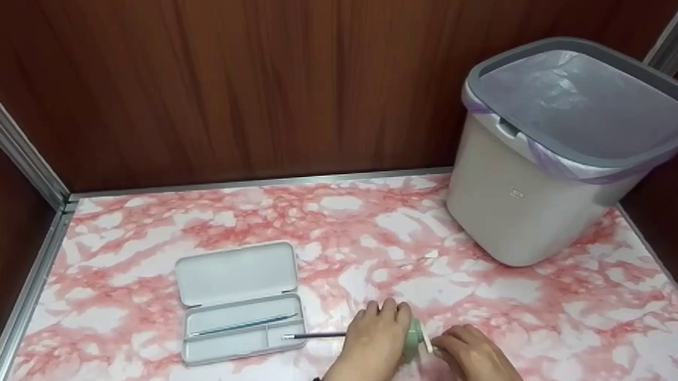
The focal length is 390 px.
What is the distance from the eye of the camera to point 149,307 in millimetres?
658

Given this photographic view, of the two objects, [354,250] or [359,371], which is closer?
[359,371]

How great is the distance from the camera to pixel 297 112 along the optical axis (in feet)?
2.495

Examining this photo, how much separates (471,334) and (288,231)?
1.221 feet

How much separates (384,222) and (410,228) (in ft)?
0.166

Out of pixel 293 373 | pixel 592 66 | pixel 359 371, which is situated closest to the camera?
pixel 359 371

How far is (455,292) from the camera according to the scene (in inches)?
27.65

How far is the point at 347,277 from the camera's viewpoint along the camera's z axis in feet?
2.339

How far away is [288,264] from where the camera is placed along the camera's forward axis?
2.192 ft

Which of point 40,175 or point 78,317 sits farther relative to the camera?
point 40,175

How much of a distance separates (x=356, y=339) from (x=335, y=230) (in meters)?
0.274

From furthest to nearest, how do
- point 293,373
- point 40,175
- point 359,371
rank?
point 40,175
point 293,373
point 359,371

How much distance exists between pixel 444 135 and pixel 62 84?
2.437ft

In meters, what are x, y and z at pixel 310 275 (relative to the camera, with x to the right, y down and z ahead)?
(-0.053, 0.153, 0.712)

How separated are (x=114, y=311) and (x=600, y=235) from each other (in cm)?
89.3

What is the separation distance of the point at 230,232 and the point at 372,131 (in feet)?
1.165

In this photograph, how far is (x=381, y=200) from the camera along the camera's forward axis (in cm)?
82.7

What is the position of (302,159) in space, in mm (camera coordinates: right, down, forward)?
(-80, -68, 859)

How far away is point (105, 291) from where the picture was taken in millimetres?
672

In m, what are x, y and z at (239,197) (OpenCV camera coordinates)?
(-0.214, 0.014, 0.824)

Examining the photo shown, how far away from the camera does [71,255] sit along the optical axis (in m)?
0.717

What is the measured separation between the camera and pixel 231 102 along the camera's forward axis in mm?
723

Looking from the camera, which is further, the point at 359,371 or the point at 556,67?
the point at 556,67
